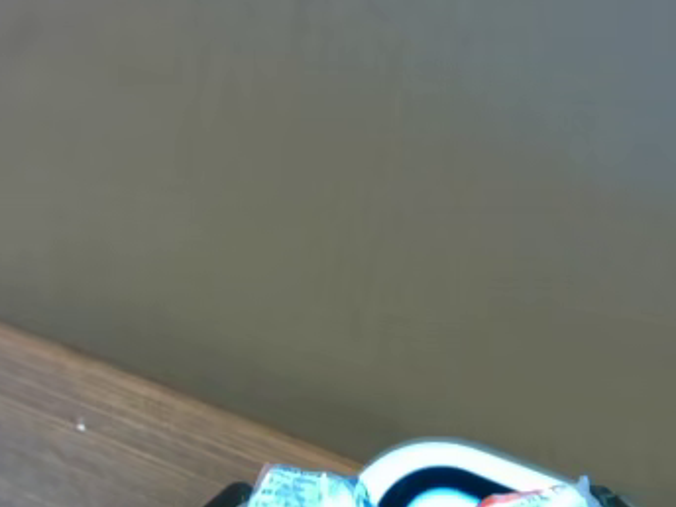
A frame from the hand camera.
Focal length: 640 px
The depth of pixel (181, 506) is 23.4 centimetres.
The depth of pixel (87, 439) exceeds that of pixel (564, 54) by 8.1 centimetres.
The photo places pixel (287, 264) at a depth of 24.9 centimetres.
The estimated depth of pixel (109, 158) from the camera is 26.2 centimetres.
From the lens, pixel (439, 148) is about 20.4 centimetres away.
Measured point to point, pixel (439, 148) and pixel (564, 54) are 4.8 centimetres apart.
